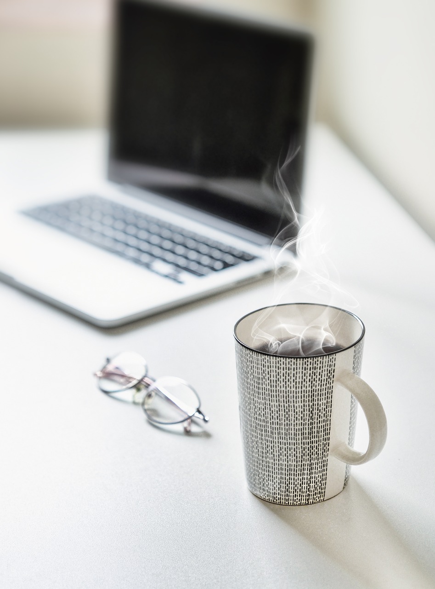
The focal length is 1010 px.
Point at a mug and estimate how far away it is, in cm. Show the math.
Location: (302, 403)
Edges: (299, 304), (306, 504)
Size in the image = sqrt((306 - 299)^2 + (504 - 304)^2) = 200 px
True size ≈ 13.1 cm
Depth = focal length * true size / size in the image = 1010 * 13.1 / 200 = 66.2 cm
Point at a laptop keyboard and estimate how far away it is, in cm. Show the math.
Location: (140, 238)
Edges: (23, 211), (252, 259)
Size in the image = sqrt((252 - 23)^2 + (259 - 211)^2) = 234 px
True size ≈ 25.4 cm
Depth = focal length * true size / size in the image = 1010 * 25.4 / 234 = 109.6 cm
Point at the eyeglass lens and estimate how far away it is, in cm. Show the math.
Location: (170, 401)
Edges: (142, 403), (199, 399)
Size in the image = sqrt((199 - 142)^2 + (403 - 399)^2) = 57 px
True size ≈ 4.5 cm
Depth = focal length * true size / size in the image = 1010 * 4.5 / 57 = 79.7 cm
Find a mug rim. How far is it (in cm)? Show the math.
Location: (300, 357)
Edges: (233, 332), (365, 330)
Size in the image = sqrt((365 - 233)^2 + (332 - 330)^2) = 132 px
True size ≈ 8.4 cm
Depth = focal length * true size / size in the image = 1010 * 8.4 / 132 = 64.3 cm
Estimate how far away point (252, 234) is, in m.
1.06
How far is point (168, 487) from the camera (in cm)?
70.5
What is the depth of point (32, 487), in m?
0.71
